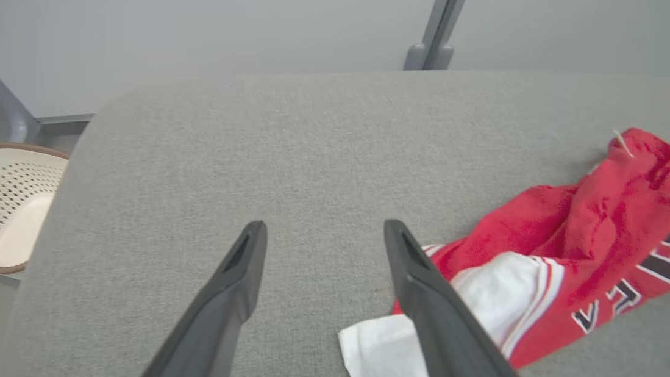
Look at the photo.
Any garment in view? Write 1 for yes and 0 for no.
1
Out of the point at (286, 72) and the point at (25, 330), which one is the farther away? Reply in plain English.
The point at (286, 72), by depth.
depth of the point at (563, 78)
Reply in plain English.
That's 17.2 inches.
